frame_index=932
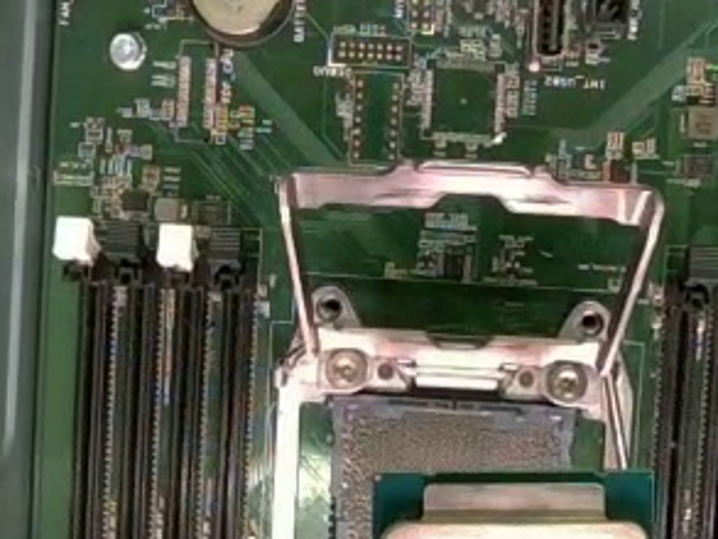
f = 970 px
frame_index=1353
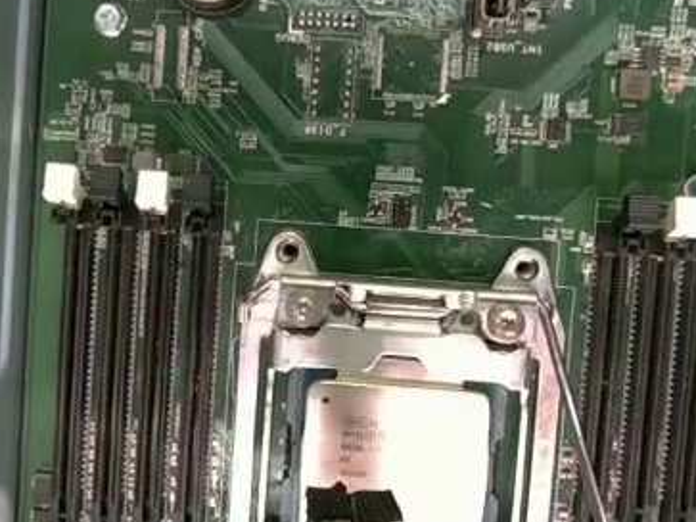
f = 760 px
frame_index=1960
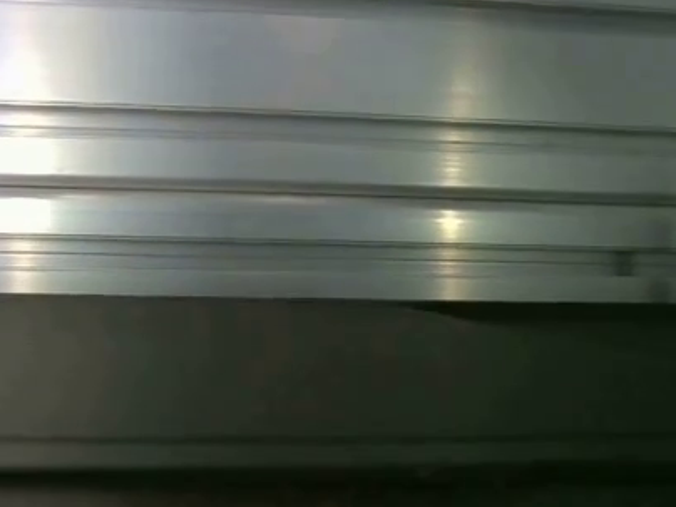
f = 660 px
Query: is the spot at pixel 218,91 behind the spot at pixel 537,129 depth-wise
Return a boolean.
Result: false
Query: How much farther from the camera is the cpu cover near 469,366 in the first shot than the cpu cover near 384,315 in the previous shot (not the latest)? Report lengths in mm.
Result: 27
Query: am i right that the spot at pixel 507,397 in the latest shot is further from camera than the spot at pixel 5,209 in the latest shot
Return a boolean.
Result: false
